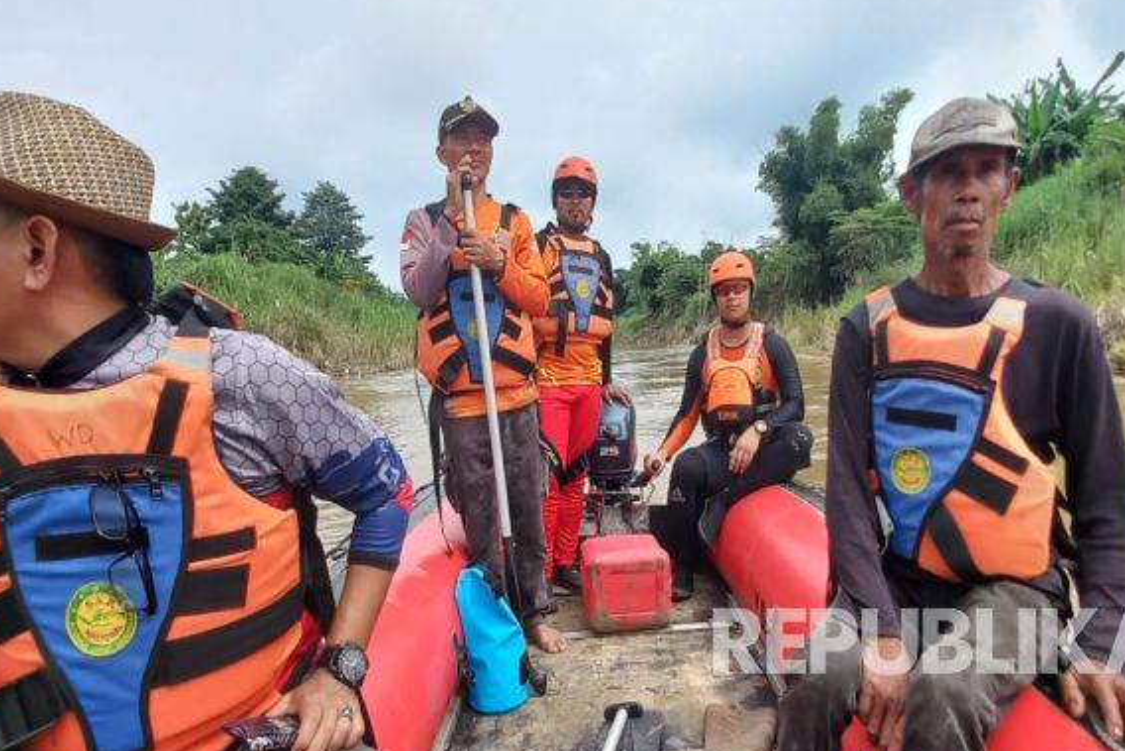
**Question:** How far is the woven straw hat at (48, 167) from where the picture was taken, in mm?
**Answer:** about 1219 mm

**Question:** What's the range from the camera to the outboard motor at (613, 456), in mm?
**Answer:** about 3797 mm

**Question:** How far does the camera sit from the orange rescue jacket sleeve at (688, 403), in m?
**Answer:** about 3.320 m

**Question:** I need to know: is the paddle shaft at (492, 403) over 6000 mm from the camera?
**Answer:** no

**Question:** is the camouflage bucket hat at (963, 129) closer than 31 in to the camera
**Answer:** no

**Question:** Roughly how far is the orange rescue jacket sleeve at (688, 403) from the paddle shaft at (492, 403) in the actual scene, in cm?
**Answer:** about 98.0 cm

